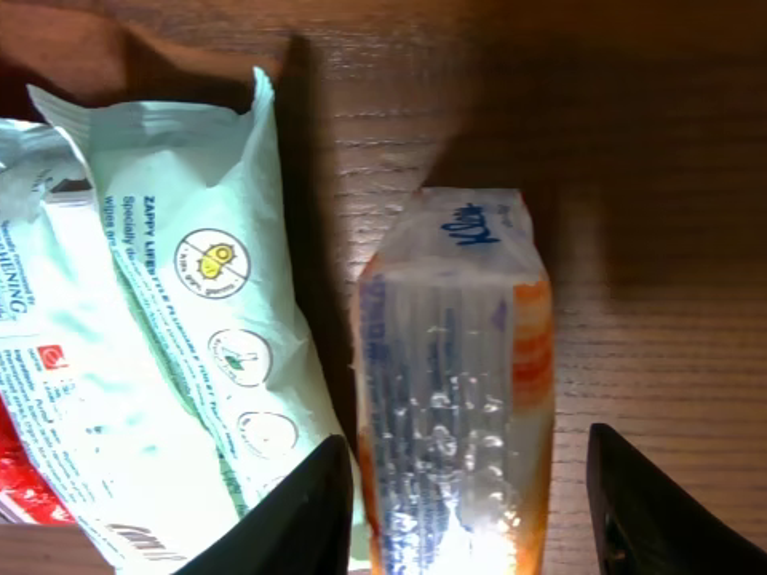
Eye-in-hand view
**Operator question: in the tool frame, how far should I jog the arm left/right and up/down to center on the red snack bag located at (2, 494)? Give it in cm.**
Left by 11.1 cm, down by 2.7 cm

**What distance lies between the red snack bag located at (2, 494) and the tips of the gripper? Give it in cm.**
roughly 11.6 cm

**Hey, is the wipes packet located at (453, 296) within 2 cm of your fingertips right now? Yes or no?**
No

